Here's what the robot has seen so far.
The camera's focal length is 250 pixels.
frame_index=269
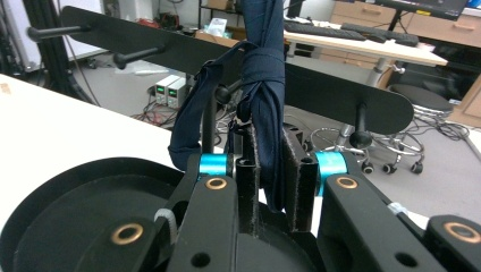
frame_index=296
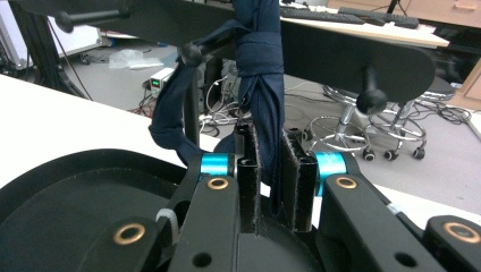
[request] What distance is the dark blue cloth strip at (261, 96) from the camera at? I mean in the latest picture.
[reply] Maybe 94 millimetres.
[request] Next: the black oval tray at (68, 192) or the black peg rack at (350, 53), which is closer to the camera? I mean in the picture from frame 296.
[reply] The black peg rack, by the look of it.
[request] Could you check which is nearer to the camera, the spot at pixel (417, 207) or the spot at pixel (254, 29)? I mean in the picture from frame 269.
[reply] It's the spot at pixel (254, 29).
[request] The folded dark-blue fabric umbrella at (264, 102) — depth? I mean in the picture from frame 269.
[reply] 94 millimetres from the camera.
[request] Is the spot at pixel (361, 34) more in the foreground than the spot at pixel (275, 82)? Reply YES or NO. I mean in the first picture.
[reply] NO
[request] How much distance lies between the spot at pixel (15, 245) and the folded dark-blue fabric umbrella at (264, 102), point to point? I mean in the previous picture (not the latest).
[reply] ~260 millimetres
